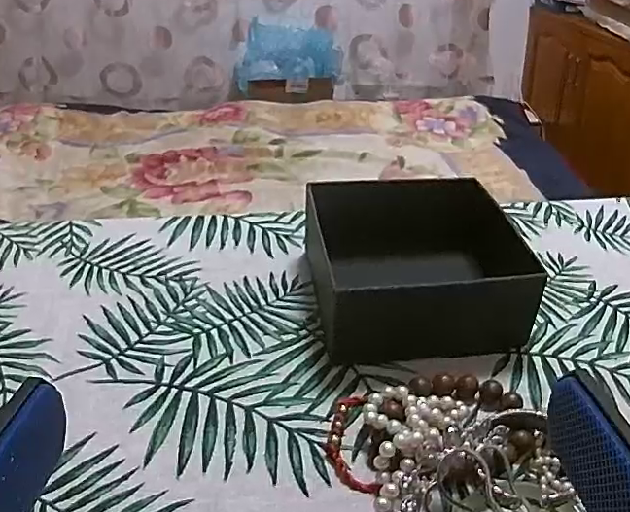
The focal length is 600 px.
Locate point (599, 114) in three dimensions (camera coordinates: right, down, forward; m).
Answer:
(0.973, -0.469, 1.839)

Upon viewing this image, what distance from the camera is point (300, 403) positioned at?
1.062 feet

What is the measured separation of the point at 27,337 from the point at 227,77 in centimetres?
195.0

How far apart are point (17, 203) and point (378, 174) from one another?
29.16 inches

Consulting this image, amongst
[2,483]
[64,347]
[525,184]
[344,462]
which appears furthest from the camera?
[525,184]

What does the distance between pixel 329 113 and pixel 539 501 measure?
1.361 meters

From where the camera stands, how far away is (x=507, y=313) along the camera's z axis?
0.341 m

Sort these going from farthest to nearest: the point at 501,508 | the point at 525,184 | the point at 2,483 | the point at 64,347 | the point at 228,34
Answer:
the point at 228,34 > the point at 525,184 > the point at 64,347 > the point at 501,508 > the point at 2,483

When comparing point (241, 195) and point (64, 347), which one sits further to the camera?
point (241, 195)

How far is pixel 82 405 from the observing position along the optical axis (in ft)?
1.015

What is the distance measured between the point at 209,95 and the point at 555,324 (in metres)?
1.998

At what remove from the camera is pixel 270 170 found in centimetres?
126.2

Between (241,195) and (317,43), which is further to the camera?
(317,43)

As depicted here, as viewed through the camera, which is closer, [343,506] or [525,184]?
[343,506]

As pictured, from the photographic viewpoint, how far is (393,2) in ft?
6.840

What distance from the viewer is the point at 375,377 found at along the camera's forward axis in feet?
1.123

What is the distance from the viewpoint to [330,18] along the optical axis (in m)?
2.107

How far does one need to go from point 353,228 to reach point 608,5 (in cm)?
177.2

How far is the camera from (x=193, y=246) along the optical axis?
0.454m

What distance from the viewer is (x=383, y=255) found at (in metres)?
0.444

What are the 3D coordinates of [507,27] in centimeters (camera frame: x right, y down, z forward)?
(78.3, -91.3, 221.1)

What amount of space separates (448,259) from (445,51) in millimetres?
1958

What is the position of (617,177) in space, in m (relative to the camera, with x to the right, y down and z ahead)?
(0.999, -0.245, 1.784)
